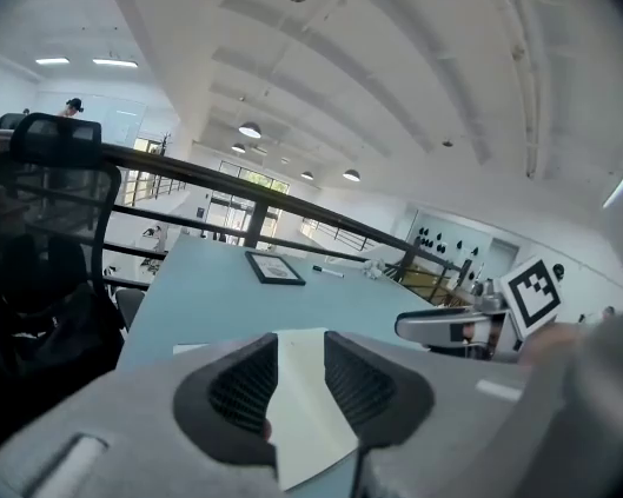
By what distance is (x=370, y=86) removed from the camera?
2.72 m

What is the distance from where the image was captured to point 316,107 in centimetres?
371.4

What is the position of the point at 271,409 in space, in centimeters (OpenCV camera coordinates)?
(-4.5, 19.0, 16.6)

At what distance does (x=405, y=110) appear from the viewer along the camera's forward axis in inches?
118.94

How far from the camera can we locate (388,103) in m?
3.01

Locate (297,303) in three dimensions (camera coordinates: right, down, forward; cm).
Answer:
(-3.6, 14.0, 44.7)

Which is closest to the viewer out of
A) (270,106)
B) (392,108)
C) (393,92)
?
(393,92)

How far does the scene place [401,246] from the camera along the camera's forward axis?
4.465ft

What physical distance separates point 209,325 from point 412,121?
497.0cm

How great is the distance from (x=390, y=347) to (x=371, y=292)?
699 millimetres

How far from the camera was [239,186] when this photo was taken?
664 millimetres

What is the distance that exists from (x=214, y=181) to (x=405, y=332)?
2.432ft

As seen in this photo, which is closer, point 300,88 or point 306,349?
point 306,349

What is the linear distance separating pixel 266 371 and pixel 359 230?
1046 mm

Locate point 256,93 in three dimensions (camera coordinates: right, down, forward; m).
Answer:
(-1.359, -3.933, 3.491)

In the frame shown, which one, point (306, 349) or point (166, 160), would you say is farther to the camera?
point (166, 160)

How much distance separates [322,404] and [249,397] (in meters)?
0.18

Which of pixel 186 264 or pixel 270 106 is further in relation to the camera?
pixel 270 106

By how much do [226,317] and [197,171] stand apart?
1.882 ft

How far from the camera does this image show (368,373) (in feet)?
0.24

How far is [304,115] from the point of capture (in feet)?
13.73

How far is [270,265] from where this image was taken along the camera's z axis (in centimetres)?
59.3

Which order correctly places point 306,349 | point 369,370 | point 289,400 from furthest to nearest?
point 306,349
point 289,400
point 369,370
